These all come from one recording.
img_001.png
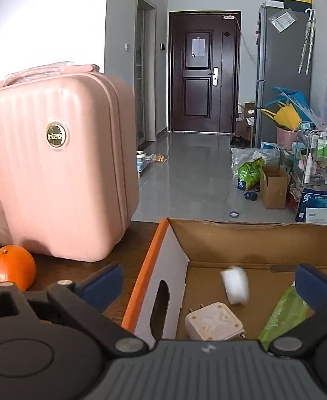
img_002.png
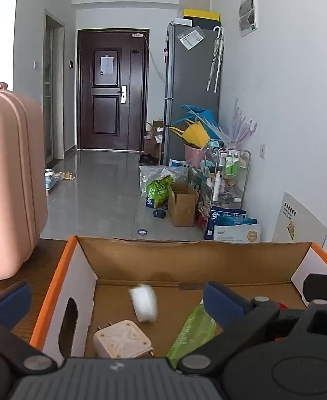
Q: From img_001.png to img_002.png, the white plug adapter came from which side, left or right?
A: Right
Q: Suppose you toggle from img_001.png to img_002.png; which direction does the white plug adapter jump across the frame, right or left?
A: Left
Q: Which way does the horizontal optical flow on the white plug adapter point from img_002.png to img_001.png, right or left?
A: Right
